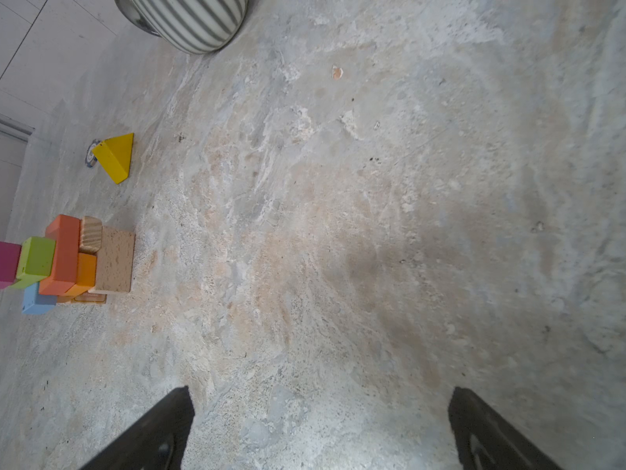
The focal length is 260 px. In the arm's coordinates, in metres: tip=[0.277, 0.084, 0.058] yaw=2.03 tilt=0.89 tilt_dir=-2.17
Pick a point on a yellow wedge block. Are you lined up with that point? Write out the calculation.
Yellow wedge block: pixel (112, 152)
Spot straight below the gripper: (364, 382)
Error right in the picture ≈ -0.279 m
Error up in the picture ≈ 0.212 m
Picture right, in the arm's axes = (cos(yaw), sin(yaw)) = (cos(2.03), sin(2.03)) = (-0.443, 0.896)
Picture up, in the arm's axes = (-sin(yaw), cos(yaw)) = (-0.896, -0.443)
Move = error right * picture right + error up * picture up = -0.279 * (-0.443, 0.896) + 0.212 * (-0.896, -0.443) = (-0.066, -0.344) m
Target = tip + move = (0.277, 0.084) + (-0.066, -0.344) = (0.211, -0.260) m
Length of the move = sqrt((-0.066)^2 + (-0.344)^2) = 0.350 m
Lined up (within 0.02 m)? 0.350 >= 0.02, so no
